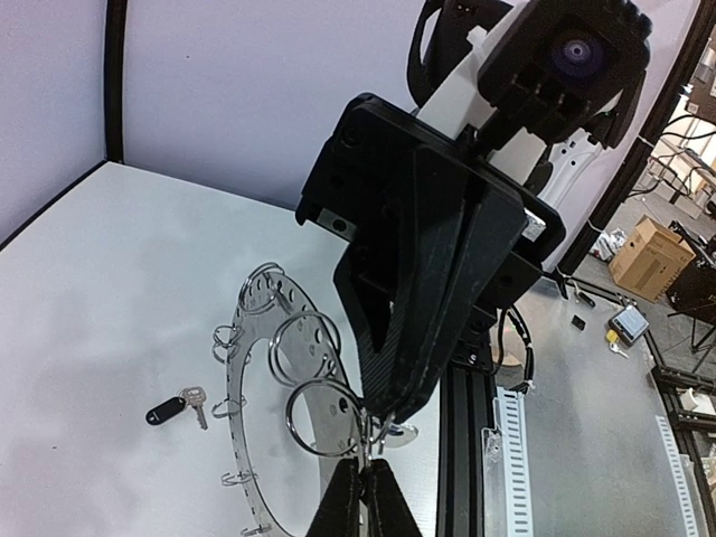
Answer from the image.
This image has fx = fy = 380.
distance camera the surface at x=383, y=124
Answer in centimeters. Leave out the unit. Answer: 12.3
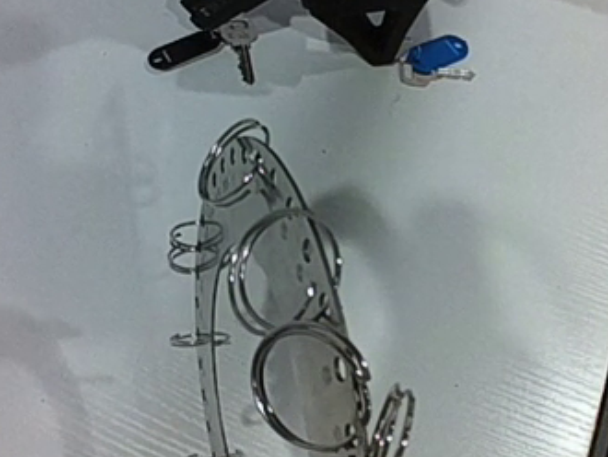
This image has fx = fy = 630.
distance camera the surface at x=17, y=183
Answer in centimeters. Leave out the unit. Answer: 33.6
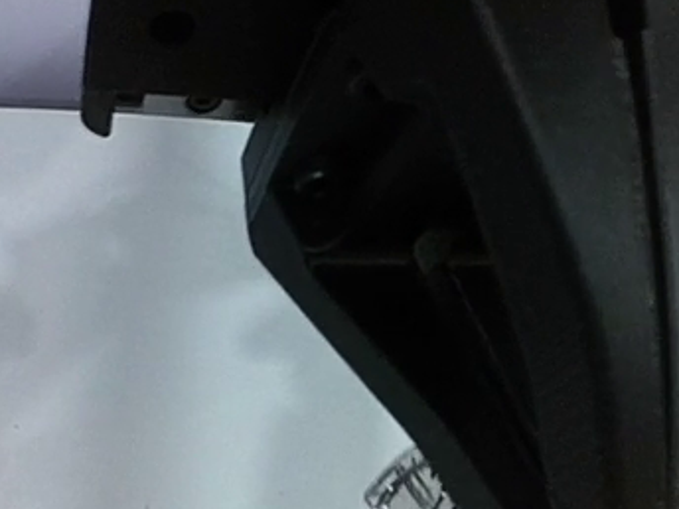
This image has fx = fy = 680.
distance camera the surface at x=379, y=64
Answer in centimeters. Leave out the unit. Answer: 6.8
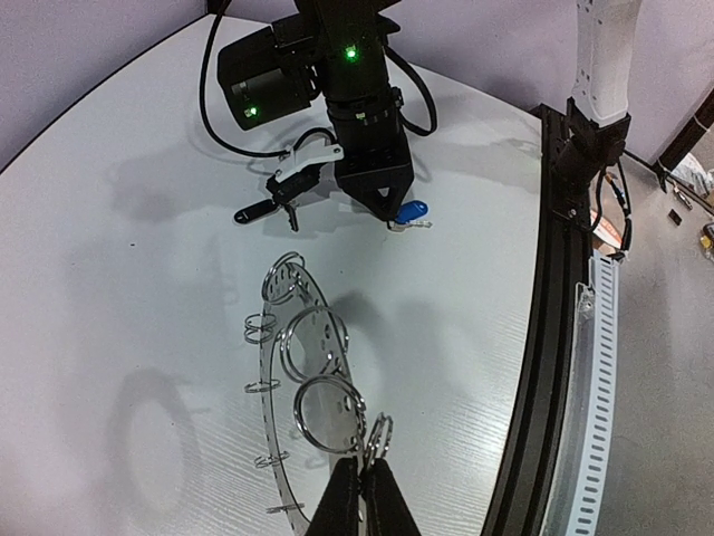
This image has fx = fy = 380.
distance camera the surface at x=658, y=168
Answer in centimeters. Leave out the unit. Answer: 58.6
